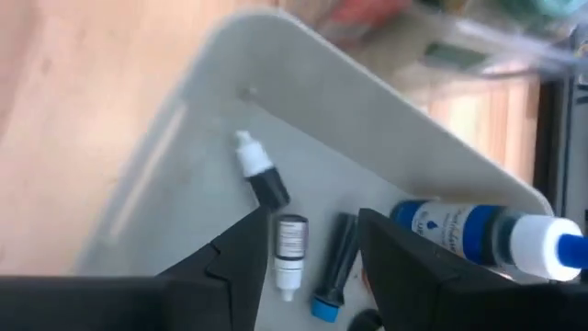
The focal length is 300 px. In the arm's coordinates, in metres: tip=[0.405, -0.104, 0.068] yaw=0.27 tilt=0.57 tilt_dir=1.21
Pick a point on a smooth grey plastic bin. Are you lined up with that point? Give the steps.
Smooth grey plastic bin: pixel (303, 101)
Going straight down, the gripper lands at: (264, 208)
Offset right in the image ~ 0.009 m
Offset up in the image ~ 0.057 m
Image right, in the arm's axes = (cos(yaw), sin(yaw)) = (cos(0.27), sin(0.27)) = (0.964, 0.267)
Image up, in the arm's axes = (-sin(yaw), cos(yaw)) = (-0.267, 0.964)
Move = offset right * image right + offset up * image up = 0.009 * (0.964, 0.267) + 0.057 * (-0.267, 0.964) = (-0.007, 0.057) m
Goal = tip + move = (0.405, -0.104) + (-0.007, 0.057) = (0.398, -0.047) m
Length of the move = sqrt((-0.007)**2 + 0.057**2) = 0.057 m
Lined up (within 0.02 m)? 0.057 >= 0.02, so no
